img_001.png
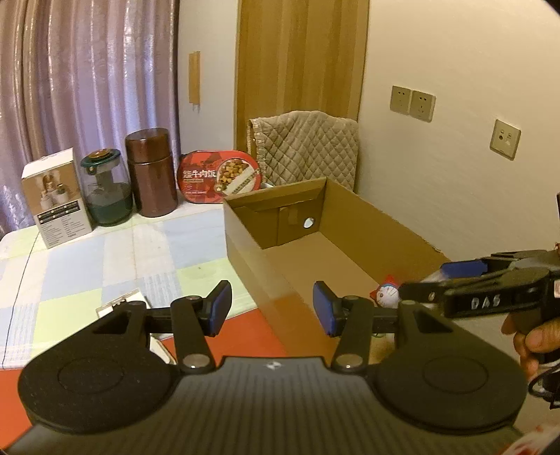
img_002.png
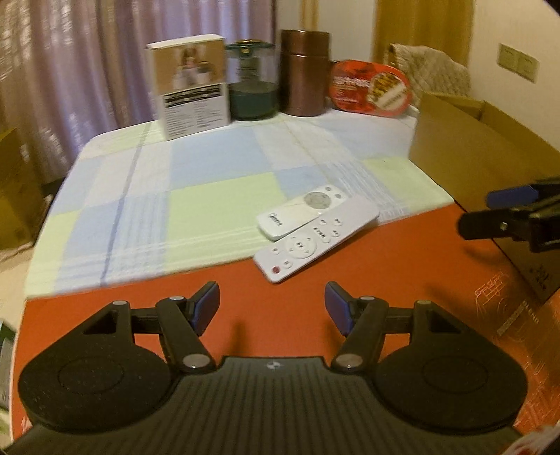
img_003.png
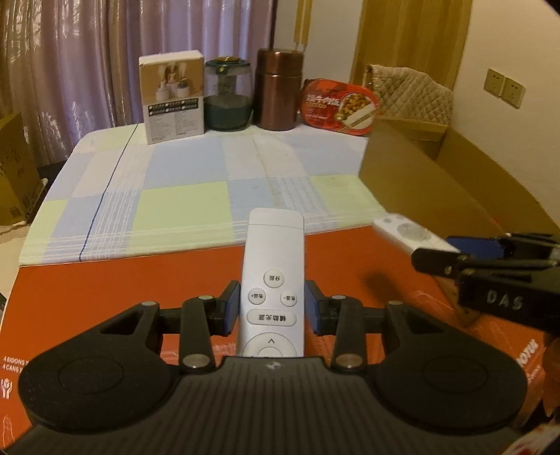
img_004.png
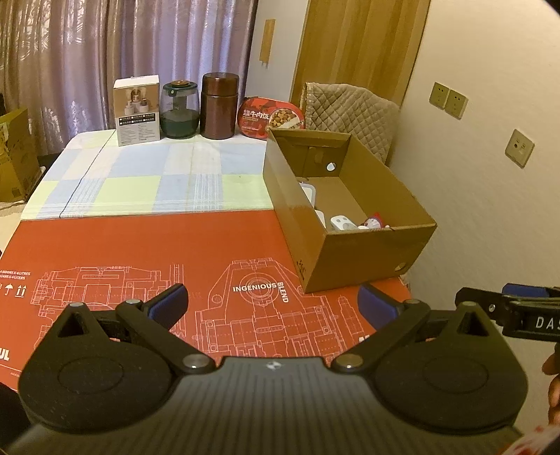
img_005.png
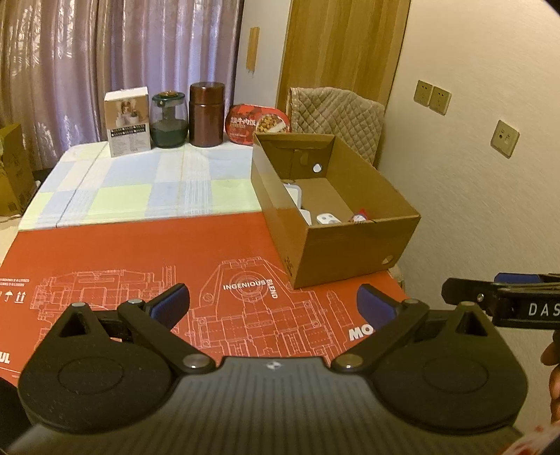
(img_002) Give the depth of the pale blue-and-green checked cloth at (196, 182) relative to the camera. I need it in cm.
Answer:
34.9 centimeters.
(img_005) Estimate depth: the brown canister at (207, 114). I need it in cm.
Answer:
70.9 centimeters.
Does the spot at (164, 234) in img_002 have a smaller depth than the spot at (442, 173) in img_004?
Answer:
Yes.
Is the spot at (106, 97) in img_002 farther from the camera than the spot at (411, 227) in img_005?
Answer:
Yes.
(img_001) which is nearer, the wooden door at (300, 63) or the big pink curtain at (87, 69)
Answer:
The wooden door.
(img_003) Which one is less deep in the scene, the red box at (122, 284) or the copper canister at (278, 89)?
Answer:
The red box.
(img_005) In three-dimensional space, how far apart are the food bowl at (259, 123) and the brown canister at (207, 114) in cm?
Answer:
16.4 centimeters.
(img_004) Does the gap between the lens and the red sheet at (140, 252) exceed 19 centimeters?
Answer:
Yes.
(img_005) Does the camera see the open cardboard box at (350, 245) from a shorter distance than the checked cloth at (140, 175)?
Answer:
Yes.
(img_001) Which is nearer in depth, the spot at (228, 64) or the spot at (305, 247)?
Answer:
The spot at (305, 247).
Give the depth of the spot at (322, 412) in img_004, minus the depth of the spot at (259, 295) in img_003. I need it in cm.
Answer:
-9.9 centimeters.
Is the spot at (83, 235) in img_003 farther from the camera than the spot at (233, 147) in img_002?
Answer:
No.
